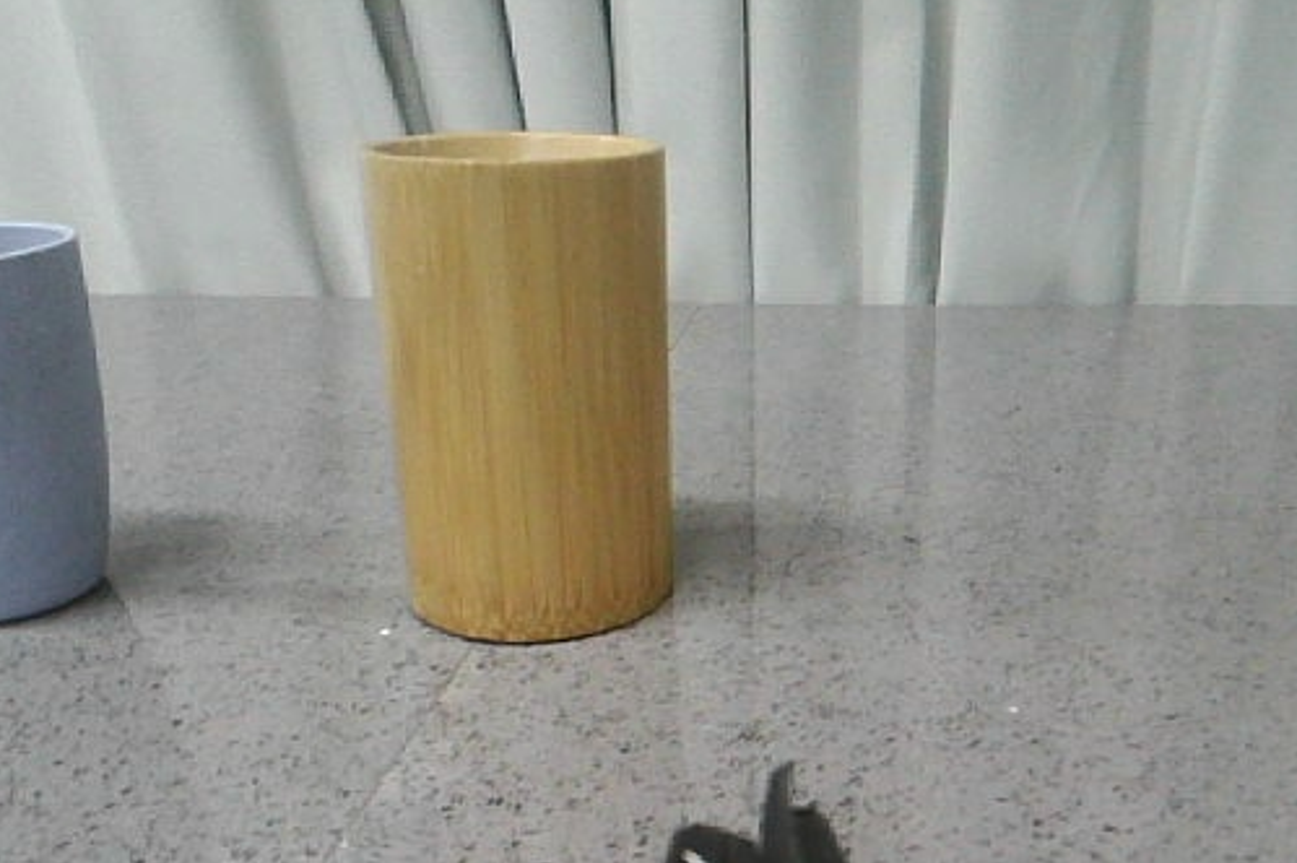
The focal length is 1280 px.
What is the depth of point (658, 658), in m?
0.35
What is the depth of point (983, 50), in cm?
68.8
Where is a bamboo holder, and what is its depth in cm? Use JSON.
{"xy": [521, 292], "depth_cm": 32.2}
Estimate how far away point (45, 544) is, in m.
0.38
